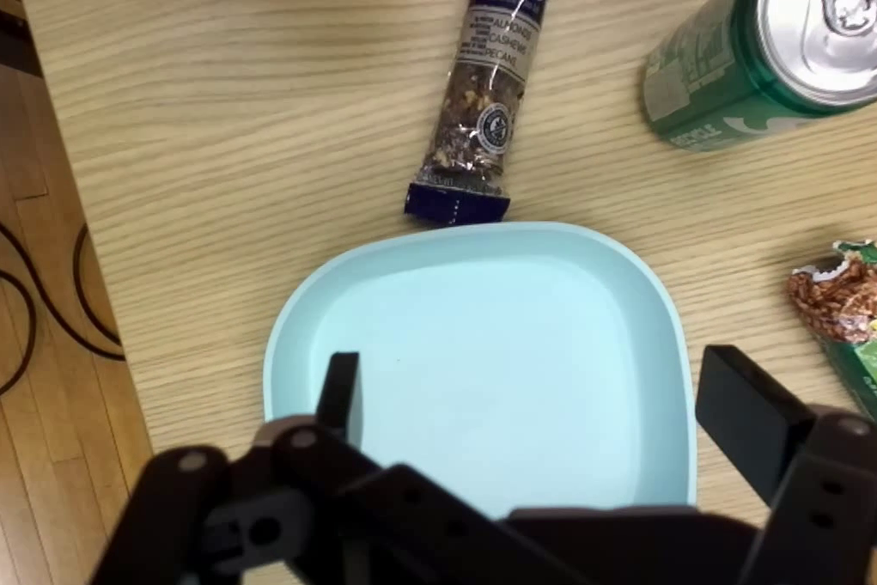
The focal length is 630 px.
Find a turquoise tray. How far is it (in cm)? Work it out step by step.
Pixel: (508, 319)
Edges: (264, 386), (686, 356)
Span in the image = sqrt((686 - 264)**2 + (386 - 356)**2) = 423 px
Real span ~ 18.6 cm
Distance = focal length * real span / span in the image = 630 * 18.6 / 423 = 27.7 cm
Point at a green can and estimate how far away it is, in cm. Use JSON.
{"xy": [768, 65], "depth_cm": 18.9}
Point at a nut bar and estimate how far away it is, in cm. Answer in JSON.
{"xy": [851, 295], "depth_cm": 27.5}
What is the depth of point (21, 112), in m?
1.053
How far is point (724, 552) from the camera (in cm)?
8.7
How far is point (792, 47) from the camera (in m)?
0.185
